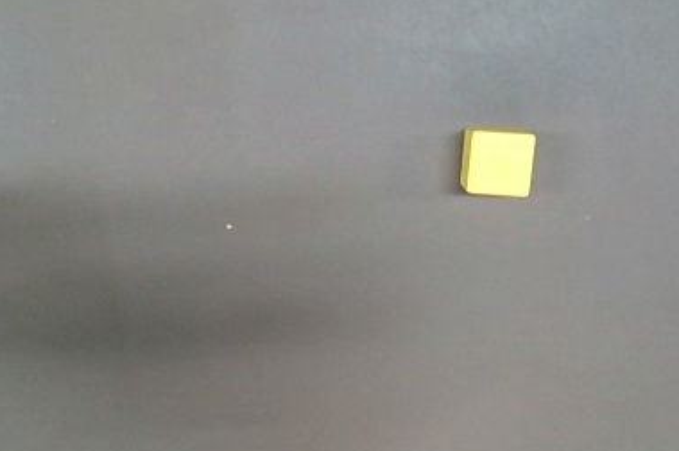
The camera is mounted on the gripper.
Is the yellow block seen at (497, 156) more than 76 millimetres in width?
no
